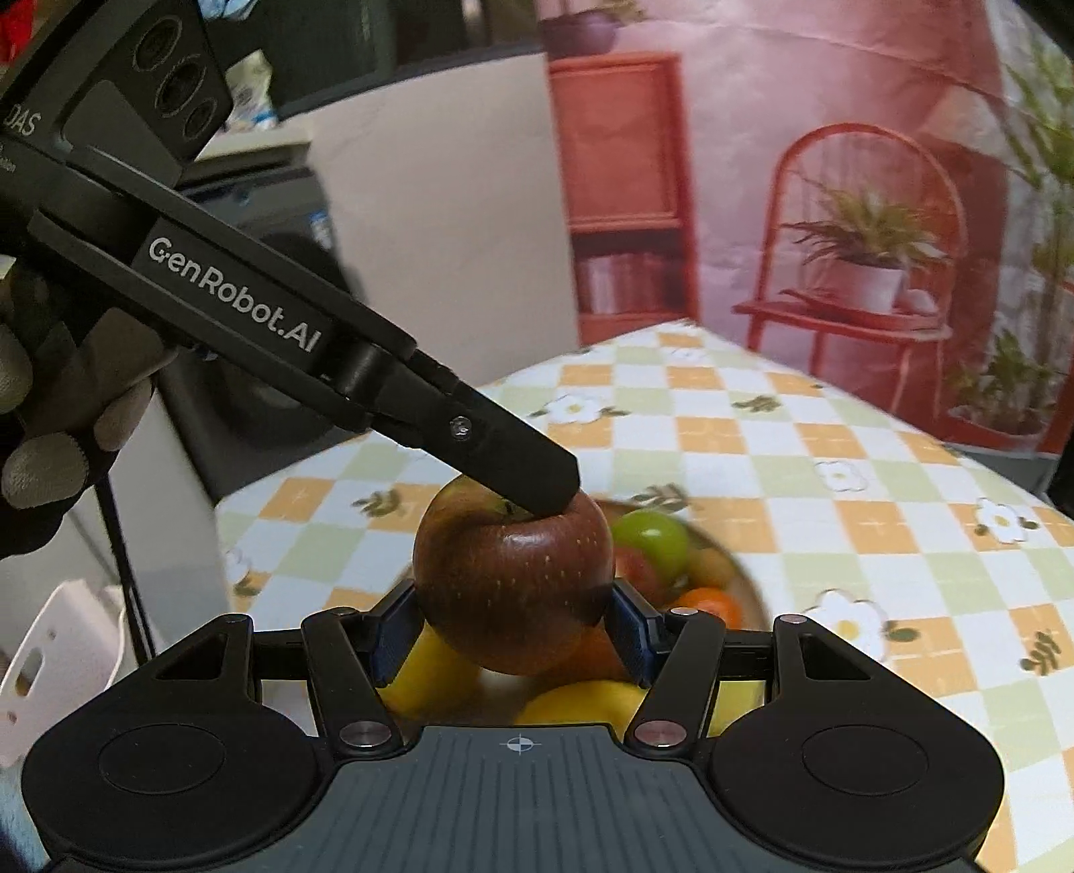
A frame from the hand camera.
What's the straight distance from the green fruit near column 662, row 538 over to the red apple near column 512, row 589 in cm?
14.6
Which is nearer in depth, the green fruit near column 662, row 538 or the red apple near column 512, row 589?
red apple
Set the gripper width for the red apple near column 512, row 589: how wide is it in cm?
5.2
